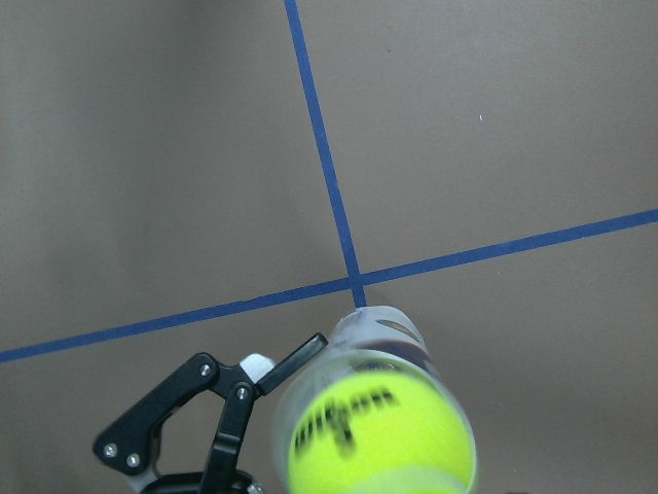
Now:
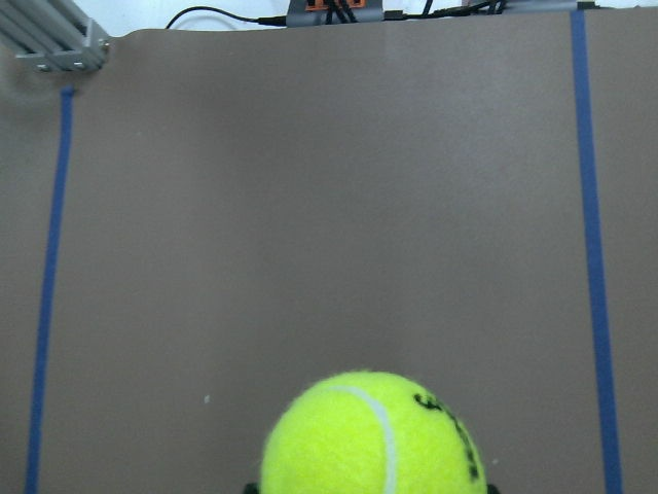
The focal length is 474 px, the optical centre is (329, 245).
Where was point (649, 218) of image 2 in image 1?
out of view
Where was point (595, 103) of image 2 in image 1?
out of view
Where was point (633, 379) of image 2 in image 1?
out of view
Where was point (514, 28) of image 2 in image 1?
out of view
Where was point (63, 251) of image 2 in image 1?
[309, 39]
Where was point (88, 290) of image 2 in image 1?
[345, 64]
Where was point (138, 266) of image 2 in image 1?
[384, 30]
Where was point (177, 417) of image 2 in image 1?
[461, 138]
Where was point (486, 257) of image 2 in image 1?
out of view
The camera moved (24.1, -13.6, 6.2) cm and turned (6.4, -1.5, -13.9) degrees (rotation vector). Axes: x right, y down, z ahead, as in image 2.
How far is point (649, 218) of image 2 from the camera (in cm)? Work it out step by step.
In image 1: out of view, so can't triangulate
Depth ~ 31.4 cm
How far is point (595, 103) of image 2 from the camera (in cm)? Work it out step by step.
In image 1: out of view, so can't triangulate
Depth ~ 33.3 cm
